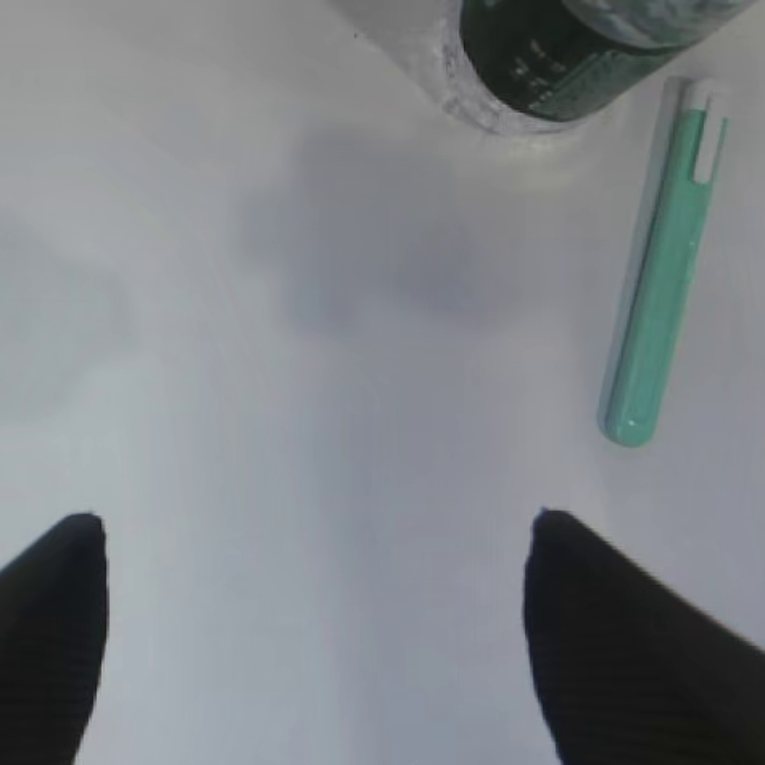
Prompt: In tool terms, how much left/right and up/down until the tool tip points at the green pen seen at (662, 266)?
Options: right by 4.6 in, up by 0.3 in | left by 4.6 in, up by 0.3 in
Response: right by 4.6 in, up by 0.3 in

Prompt: Along the direction of approach, how far does the green pen seen at (662, 266) lie ahead of the tips?
Options: 4.0 in | 6.5 in
Response: 6.5 in

